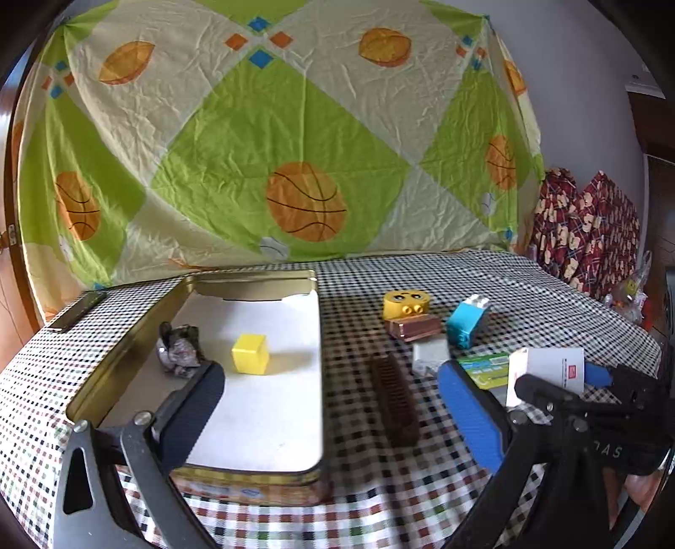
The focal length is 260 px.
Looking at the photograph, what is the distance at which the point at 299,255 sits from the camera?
533 millimetres

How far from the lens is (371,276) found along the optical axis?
0.469m

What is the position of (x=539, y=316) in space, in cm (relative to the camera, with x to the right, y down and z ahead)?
(33.5, 4.4, 31.2)

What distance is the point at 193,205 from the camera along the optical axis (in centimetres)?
42.8

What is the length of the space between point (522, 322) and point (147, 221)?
691 mm

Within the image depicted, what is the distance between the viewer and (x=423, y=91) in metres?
0.431

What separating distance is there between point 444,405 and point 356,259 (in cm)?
40.9

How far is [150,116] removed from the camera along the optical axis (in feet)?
1.041

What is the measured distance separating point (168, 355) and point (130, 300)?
298mm

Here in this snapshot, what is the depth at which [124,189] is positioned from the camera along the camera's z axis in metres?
0.370

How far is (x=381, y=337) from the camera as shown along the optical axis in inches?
11.58

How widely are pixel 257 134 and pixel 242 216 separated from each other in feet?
0.524

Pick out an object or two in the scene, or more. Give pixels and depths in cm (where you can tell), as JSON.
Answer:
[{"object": "copper-pink bar", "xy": [416, 327], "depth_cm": 23.5}, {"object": "brown comb", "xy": [395, 401], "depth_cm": 18.6}, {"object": "crumpled foil wad", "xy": [179, 351], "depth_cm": 20.5}, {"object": "yellow cube", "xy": [250, 354], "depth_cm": 21.6}, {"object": "yellow toy block", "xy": [406, 303], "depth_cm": 30.8}, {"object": "dark phone", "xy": [78, 311]}]

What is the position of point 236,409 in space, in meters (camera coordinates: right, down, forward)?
(-0.077, 0.099, 0.185)

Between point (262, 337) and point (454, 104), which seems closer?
point (262, 337)

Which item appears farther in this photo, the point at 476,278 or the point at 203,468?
the point at 476,278

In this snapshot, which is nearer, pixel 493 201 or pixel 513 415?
pixel 513 415

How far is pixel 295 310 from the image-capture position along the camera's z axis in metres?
0.343
